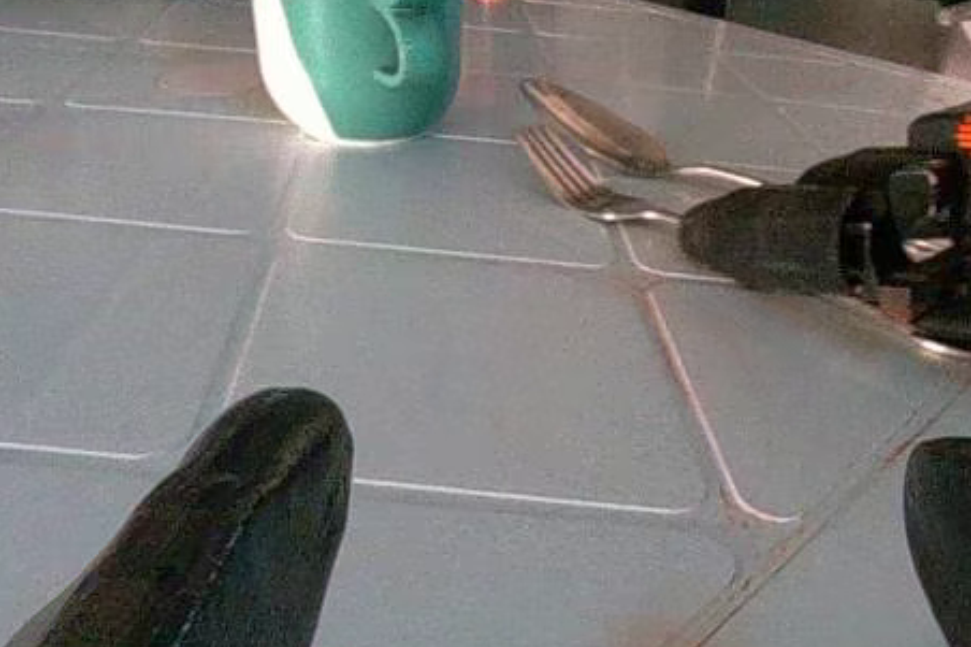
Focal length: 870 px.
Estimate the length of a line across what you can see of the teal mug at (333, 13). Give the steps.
Real size ≈ 7.3 cm
Opposite edges: (254, 13), (458, 13)
Size in pixels = 458 − 254 = 204 px
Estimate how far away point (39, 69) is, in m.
0.382
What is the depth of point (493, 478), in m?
0.171
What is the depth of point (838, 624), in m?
0.145
